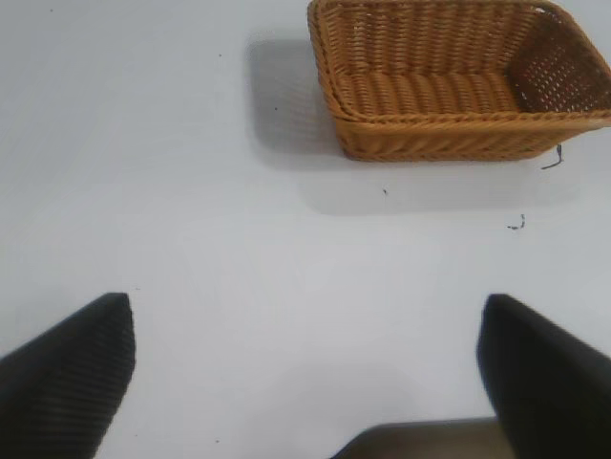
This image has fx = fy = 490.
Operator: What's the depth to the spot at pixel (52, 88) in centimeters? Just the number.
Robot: 45.2
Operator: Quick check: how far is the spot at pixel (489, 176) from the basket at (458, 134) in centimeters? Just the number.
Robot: 8.4
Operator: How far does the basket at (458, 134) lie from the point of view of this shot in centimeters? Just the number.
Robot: 38.7
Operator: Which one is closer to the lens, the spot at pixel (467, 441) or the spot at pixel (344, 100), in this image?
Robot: spot at pixel (467, 441)
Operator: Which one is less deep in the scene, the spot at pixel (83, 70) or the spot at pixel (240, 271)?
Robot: spot at pixel (240, 271)
